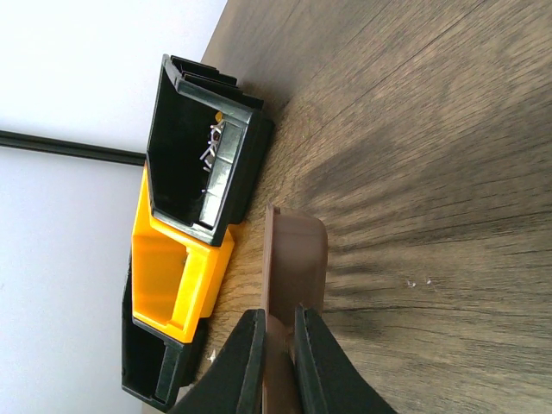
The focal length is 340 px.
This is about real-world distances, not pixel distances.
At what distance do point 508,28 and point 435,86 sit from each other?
0.030 metres

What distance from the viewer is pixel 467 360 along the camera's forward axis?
11.8 centimetres

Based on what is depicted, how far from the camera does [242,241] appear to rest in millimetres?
314

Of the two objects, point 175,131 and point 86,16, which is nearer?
point 175,131

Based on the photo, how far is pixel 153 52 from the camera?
58.0cm

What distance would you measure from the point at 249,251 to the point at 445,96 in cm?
20.3

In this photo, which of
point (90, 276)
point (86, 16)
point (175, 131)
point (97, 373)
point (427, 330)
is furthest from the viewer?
point (90, 276)

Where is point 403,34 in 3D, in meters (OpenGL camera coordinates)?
(0.062, 0.083, -0.161)

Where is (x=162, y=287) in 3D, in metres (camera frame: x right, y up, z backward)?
(-0.127, -0.092, -0.381)

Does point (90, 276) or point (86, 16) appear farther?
point (90, 276)

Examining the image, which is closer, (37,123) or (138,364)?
(138,364)

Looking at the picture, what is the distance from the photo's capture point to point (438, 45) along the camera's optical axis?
0.142m

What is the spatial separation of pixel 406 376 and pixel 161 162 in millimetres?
334

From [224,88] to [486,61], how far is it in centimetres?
19.1

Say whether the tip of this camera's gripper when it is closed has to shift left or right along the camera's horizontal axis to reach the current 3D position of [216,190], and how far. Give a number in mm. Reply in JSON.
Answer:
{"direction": "left", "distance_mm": 49}

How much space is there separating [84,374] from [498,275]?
2.869 feet

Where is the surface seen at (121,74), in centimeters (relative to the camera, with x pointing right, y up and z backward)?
(-28.8, 24.9, -62.7)

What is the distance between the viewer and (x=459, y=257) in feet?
0.408

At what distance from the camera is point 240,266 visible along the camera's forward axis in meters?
0.312

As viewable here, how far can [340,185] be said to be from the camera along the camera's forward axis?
19.3 centimetres

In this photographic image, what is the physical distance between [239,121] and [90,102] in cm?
60.1

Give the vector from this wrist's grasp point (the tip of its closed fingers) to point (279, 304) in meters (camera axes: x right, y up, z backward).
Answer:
(0.000, 0.002, -0.018)

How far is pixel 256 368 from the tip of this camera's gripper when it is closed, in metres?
0.033

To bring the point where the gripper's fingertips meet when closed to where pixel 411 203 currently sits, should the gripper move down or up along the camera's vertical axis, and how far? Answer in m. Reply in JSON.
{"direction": "up", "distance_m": 0.036}

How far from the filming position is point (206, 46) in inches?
22.65

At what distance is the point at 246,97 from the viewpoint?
27.8 cm

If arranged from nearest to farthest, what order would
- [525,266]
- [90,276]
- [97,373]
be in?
[525,266] < [97,373] < [90,276]
